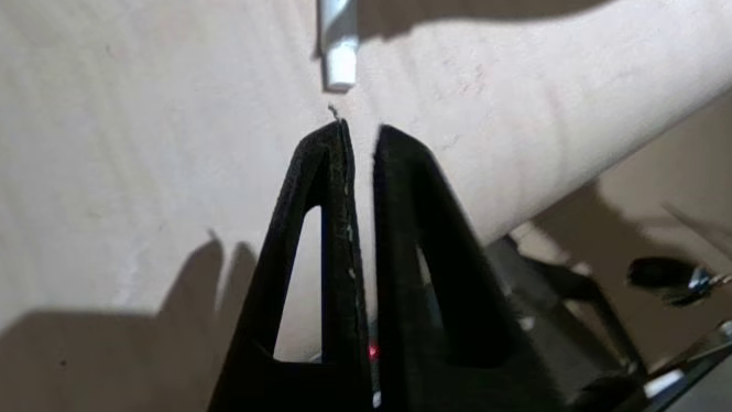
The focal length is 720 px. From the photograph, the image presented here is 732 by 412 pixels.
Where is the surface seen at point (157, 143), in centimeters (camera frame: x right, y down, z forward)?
(-6.7, -2.0, 22.4)

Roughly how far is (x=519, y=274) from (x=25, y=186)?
693 mm

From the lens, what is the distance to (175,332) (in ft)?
0.72

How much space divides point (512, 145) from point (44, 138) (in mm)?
162

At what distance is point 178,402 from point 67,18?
0.13m

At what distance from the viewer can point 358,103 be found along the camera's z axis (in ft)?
0.81

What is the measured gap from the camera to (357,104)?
0.25 metres

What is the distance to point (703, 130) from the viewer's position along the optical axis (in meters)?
1.23

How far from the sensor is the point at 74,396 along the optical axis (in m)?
0.21

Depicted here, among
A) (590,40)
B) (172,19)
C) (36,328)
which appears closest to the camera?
(36,328)

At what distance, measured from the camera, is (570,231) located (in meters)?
1.12

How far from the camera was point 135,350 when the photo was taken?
0.21m

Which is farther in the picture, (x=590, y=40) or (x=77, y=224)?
(x=590, y=40)

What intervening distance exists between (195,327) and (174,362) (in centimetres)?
1.2

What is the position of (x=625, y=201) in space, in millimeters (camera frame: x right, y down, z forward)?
(403, -9, 1164)

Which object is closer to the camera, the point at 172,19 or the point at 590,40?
the point at 172,19

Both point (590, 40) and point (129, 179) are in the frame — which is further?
point (590, 40)

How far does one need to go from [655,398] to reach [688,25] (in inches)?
8.11

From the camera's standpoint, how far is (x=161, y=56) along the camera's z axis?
0.23m

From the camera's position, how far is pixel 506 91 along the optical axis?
26.8cm

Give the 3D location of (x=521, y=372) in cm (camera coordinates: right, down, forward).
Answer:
(1.7, 1.9, 8.5)

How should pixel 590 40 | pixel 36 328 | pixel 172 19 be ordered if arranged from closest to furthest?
pixel 36 328 < pixel 172 19 < pixel 590 40

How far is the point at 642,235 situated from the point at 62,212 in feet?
3.58
